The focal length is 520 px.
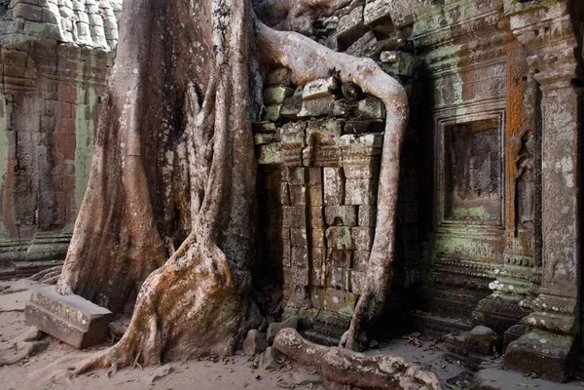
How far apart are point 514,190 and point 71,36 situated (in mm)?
8082

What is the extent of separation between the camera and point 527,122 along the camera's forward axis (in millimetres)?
4371

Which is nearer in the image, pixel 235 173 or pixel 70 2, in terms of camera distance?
pixel 235 173

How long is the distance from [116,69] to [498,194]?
4.57m

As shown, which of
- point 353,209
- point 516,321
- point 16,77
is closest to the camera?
point 516,321

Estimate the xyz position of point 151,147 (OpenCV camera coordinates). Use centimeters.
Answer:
(-170, -57, 629)

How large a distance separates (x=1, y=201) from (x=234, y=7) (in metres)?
5.52

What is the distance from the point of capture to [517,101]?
4.47 meters

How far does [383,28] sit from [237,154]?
2.17 meters

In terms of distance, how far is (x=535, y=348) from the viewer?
3.72m

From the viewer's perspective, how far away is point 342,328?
4.87 m

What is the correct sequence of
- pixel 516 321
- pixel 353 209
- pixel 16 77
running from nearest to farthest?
pixel 516 321, pixel 353 209, pixel 16 77

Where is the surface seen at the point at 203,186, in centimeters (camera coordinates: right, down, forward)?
(-103, -10, 611)

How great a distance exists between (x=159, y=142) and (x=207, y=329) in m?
2.44

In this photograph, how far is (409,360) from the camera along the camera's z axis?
4352 mm

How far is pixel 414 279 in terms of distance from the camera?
5238 millimetres

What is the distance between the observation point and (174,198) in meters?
6.39

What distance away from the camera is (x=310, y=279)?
210 inches

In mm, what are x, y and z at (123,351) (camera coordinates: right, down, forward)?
(-1582, 1463, 4883)

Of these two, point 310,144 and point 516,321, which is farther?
point 310,144

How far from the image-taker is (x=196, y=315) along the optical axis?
16.8 ft

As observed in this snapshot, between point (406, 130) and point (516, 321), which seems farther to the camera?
point (406, 130)

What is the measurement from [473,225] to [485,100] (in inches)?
46.0
